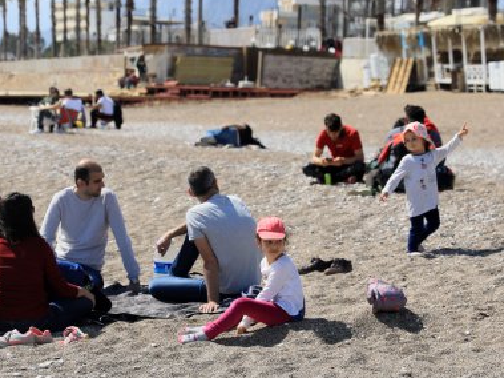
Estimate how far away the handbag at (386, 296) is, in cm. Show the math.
Edges: (366, 298), (406, 298)
Physical size across the view: about 28.2 cm
Size in pixels = 406 - 366 = 40 px
Focal length: about 1060 px
Depth = focal length * physical size / size in pixels = 1060 * 28.2 / 40 = 747.3 cm
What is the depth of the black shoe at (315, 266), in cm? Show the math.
Edges: (300, 267), (332, 264)
Physical size across the view: about 28.3 cm
Size in pixels = sqrt((332 - 300)^2 + (267 - 264)^2) = 32 px
Depth = focal length * physical size / size in pixels = 1060 * 28.3 / 32 = 937.4 cm
